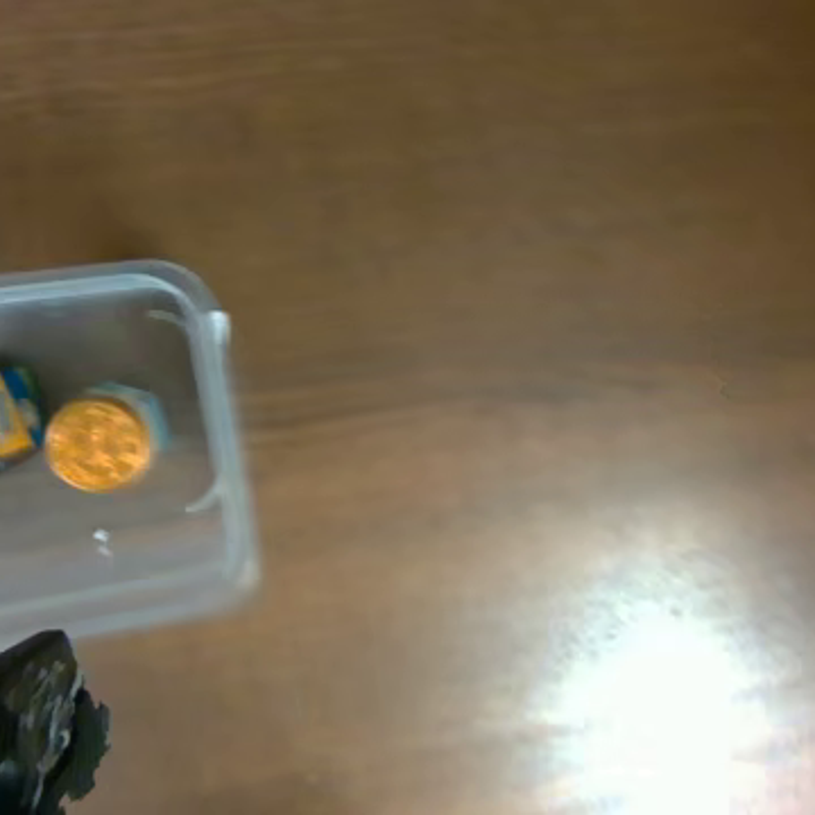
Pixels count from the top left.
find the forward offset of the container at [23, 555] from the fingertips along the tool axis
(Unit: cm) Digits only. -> 22.2
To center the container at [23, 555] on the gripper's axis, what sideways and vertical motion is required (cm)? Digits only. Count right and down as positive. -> -20.3, 14.5
